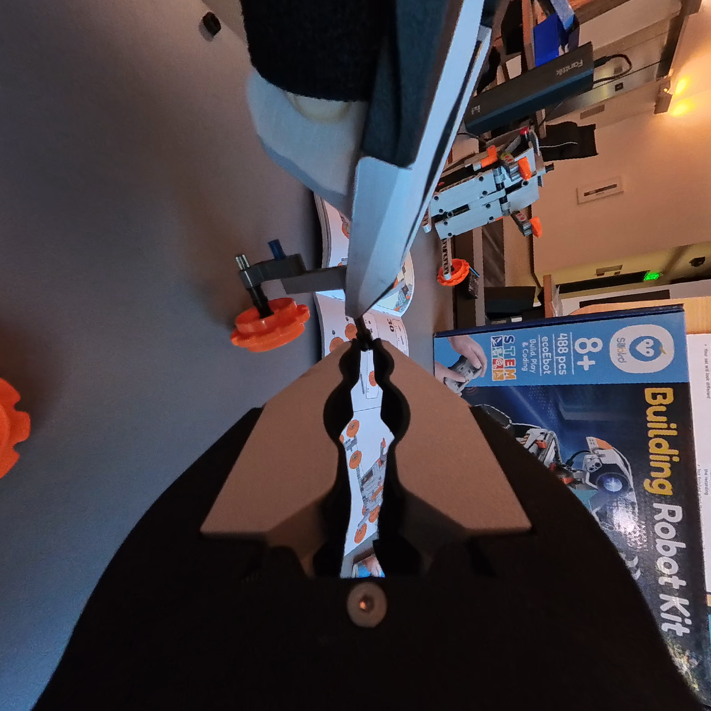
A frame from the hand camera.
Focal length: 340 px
Operator: At what distance from the camera does pixel [462, 518] appear?
1) 6.4 cm
2) 4.0 cm
3) 2.5 cm
Robot: 1
Operator: At what distance from the camera does pixel [629, 444] appear?
1) 27.8 cm
2) 42.3 cm
3) 64.2 cm
4) 18.3 cm
Robot: 1
Operator: At what distance from the camera does pixel [394, 158] appear?
1) 4.5 cm
2) 8.8 cm
Robot: 2
Operator: At what distance from the camera does pixel [224, 120] appear?
1) 5.9 cm
2) 18.2 cm
3) 3.4 cm
4) 10.4 cm
Robot: 2
